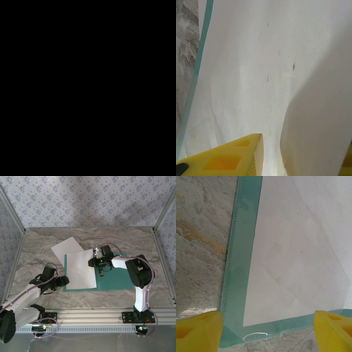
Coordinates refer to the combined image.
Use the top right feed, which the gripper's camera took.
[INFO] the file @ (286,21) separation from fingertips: 79 millimetres.
